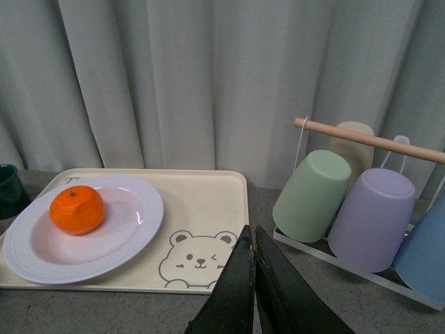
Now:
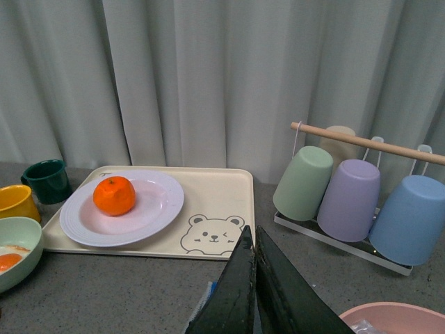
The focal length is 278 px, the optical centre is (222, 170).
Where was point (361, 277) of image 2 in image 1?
[384, 314]
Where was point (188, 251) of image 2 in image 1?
[167, 282]
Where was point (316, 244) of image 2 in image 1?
[325, 268]
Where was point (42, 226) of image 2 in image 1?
out of view
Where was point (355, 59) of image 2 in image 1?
[373, 39]
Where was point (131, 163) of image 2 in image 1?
[102, 165]
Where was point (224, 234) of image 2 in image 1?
[213, 257]
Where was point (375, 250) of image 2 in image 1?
[399, 279]
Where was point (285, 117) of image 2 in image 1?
[285, 113]
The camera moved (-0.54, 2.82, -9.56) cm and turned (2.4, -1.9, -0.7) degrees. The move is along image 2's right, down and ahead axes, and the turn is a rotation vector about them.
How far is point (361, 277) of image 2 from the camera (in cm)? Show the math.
In image 1: (384, 314)
Lens distortion: small
Corrected for the turn = (384, 314) rotated by (-2.4, 1.9, 0.7) degrees = (399, 334)
Shift in y = 334 - 277 = 57 px
Pixels from centre = 334 - 170 = 164 px
Depth = (focal length * move down - pixels from centre * move ahead) / shift = (278 * 2.82 - 164 * (-9.56)) / 57 = (783.96 - (-1567.84)) / 57 = 2351.8 / 57 = 41.3 cm
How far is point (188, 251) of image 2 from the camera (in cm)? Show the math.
In image 1: (167, 282)
Lens distortion: small
Corrected for the turn = (167, 282) rotated by (-2.4, 1.9, 0.7) degrees = (174, 294)
Shift in y = 294 - 251 = 43 px
Pixels from centre = 294 - 170 = 124 px
Depth = (focal length * move down - pixels from centre * move ahead) / shift = (278 * 2.82 - 124 * (-9.56)) / 43 = (783.96 - (-1185.44)) / 43 = 1969.4 / 43 = 45.8 cm
